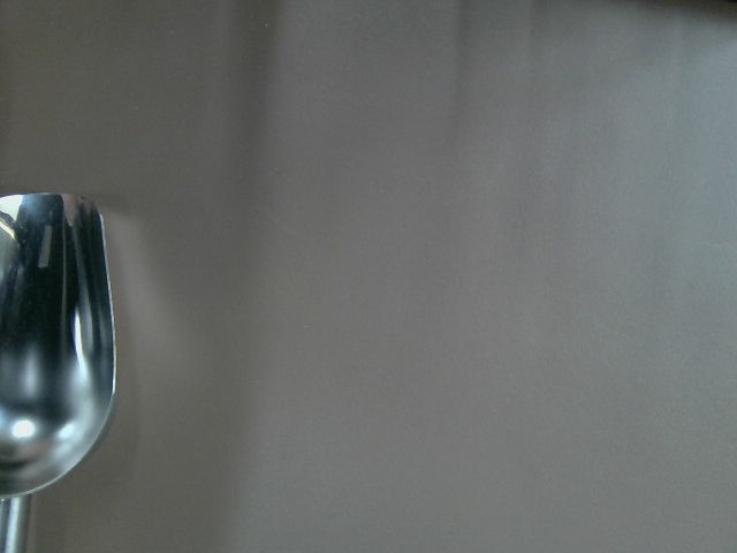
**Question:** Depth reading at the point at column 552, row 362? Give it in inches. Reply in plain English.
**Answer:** Maybe 11.7 inches.

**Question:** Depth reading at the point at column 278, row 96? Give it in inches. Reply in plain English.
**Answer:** Maybe 11.2 inches.

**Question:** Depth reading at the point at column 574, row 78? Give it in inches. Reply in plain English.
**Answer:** Maybe 11.6 inches.

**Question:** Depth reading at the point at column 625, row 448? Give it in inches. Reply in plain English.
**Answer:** Maybe 11.8 inches.

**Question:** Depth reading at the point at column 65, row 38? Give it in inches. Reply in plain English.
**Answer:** Maybe 11.0 inches.

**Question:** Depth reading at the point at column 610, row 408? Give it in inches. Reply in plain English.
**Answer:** Maybe 11.8 inches.

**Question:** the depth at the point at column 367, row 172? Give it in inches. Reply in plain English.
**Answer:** Estimated at 11.4 inches.

